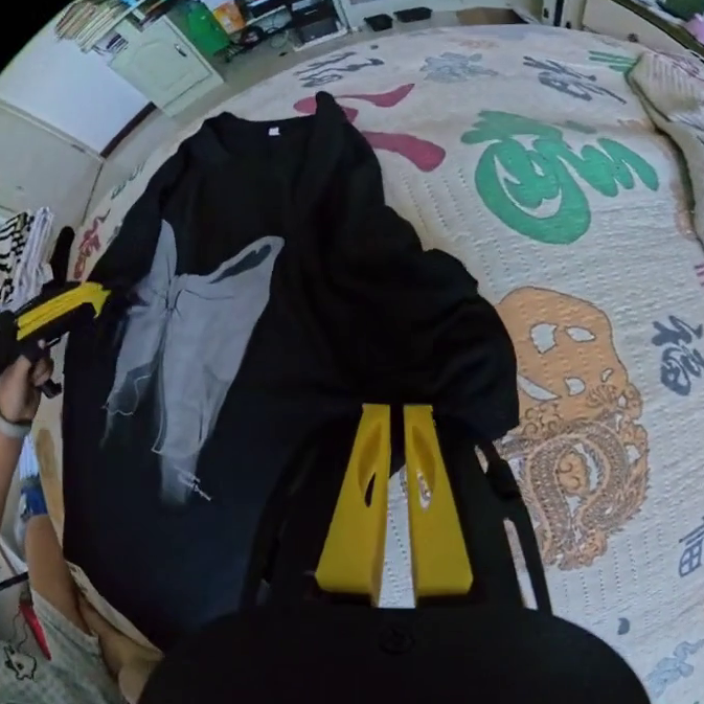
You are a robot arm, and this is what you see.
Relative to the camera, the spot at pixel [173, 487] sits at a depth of 215 millimetres.
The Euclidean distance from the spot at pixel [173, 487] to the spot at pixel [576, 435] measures 307 millimetres.
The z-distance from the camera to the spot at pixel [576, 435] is 133 millimetres.
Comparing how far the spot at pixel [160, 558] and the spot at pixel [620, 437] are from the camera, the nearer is the spot at pixel [620, 437].
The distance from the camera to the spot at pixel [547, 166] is 166 millimetres.
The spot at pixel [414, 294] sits 165 millimetres from the camera.
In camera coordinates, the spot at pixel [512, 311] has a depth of 160 millimetres.
